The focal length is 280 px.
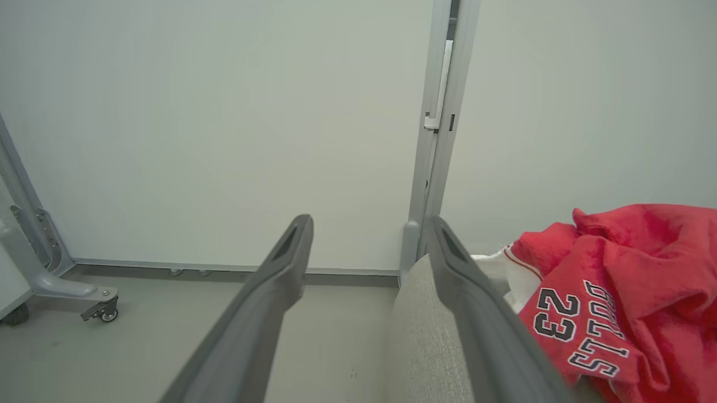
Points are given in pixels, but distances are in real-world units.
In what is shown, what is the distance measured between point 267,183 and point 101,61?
1.349 ft

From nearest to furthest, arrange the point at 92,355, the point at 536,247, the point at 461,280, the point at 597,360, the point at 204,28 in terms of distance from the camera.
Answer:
the point at 461,280 < the point at 597,360 < the point at 536,247 < the point at 204,28 < the point at 92,355

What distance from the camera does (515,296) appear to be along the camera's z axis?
299 mm

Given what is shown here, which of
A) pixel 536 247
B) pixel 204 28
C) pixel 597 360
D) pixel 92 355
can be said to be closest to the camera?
pixel 597 360

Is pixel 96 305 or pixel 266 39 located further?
pixel 96 305

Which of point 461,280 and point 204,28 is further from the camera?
point 204,28

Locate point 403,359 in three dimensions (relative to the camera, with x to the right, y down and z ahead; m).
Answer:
(0.057, 0.198, 0.351)

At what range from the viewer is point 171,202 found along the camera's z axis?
2.249ft

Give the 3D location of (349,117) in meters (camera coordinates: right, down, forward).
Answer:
(-0.019, -0.179, 0.596)

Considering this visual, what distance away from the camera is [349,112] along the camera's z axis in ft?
1.940

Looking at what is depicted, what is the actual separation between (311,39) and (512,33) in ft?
1.260

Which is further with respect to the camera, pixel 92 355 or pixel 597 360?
pixel 92 355

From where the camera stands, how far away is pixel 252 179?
658 mm

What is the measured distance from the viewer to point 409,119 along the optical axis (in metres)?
0.597

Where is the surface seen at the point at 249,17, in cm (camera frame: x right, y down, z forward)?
(-20.3, -34.5, 51.4)

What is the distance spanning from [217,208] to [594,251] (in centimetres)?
71.8

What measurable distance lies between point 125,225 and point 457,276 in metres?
0.899

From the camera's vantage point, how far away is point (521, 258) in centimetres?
26.2

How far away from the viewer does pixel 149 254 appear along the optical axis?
2.483 feet

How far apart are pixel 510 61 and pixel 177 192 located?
790 millimetres

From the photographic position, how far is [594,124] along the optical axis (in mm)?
592

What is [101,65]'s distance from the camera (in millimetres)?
547

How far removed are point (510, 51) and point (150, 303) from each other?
1043mm
